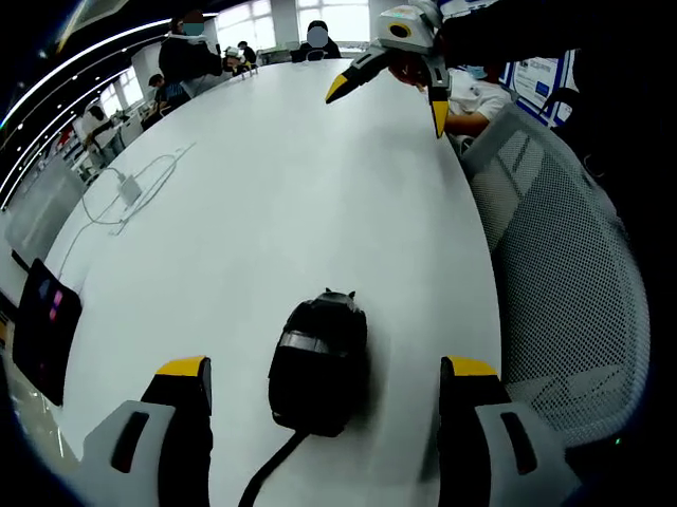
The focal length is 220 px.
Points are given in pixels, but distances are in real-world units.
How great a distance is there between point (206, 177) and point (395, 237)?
32.1 cm

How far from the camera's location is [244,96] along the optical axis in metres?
0.638

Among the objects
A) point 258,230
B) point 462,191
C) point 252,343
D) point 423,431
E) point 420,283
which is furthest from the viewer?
point 462,191

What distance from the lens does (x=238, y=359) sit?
17.1 centimetres

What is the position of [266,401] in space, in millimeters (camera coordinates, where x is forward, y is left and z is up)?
(151, 55, -119)

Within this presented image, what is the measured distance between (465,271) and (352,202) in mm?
156

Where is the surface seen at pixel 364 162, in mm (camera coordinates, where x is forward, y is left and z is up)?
(319, -49, 147)

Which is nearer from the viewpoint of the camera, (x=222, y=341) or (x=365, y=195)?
(x=222, y=341)

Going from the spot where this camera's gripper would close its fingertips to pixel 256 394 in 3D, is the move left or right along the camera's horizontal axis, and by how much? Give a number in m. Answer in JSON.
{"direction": "left", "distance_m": 0.067}

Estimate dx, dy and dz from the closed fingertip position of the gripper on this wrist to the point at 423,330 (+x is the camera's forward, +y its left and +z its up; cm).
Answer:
(6.5, -7.7, -0.6)

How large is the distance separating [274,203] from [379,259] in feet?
0.493

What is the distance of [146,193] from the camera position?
330 mm

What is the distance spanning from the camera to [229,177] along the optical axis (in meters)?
0.318

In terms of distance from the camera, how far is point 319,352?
0.093 metres

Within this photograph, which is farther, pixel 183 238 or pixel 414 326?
pixel 183 238

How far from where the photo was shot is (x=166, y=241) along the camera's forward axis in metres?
0.252

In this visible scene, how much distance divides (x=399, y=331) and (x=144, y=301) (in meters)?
0.293

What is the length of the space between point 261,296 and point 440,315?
170 millimetres

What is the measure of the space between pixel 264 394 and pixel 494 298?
0.241 metres

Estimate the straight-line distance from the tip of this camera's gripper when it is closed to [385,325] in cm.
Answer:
8.1

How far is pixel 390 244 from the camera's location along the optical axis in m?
0.232

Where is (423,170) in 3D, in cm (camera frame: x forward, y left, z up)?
(30.5, -14.0, 13.4)

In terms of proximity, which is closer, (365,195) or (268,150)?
(365,195)

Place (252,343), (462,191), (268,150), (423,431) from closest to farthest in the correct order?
(423,431) < (252,343) < (462,191) < (268,150)

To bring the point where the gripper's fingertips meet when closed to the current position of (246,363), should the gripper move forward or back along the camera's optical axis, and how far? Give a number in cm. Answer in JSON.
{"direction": "forward", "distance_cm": 5.3}

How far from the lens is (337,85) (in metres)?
0.244

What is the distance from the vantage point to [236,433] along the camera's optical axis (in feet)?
0.434
